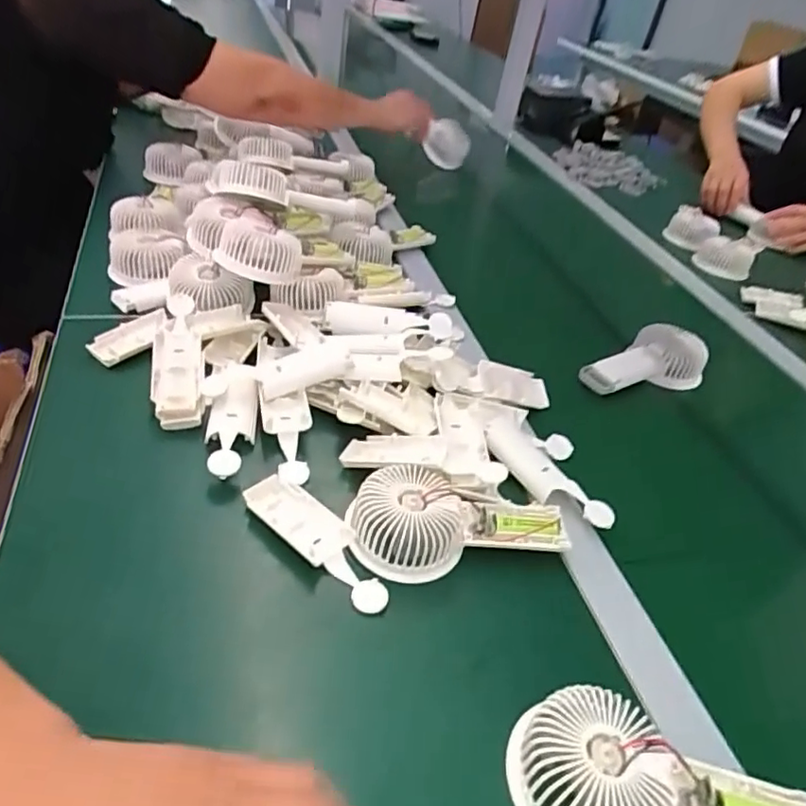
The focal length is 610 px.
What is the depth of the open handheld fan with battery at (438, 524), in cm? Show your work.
Endpoints: (351, 553), (553, 506)
True size ≈ 15.4 cm
Size in pixels = sqrt((553 - 351)^2 + (553 - 506)^2) = 207 px
Depth = focal length * true size / size in pixels = 610 * 15.4 / 207 = 45.4 cm
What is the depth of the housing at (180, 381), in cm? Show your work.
Endpoints: (173, 318), (178, 430)
True size ≈ 9.9 cm
Size in pixels = sqrt((178 - 173)^2 + (430 - 318)^2) = 112 px
Depth = focal length * true size / size in pixels = 610 * 9.9 / 112 = 53.9 cm
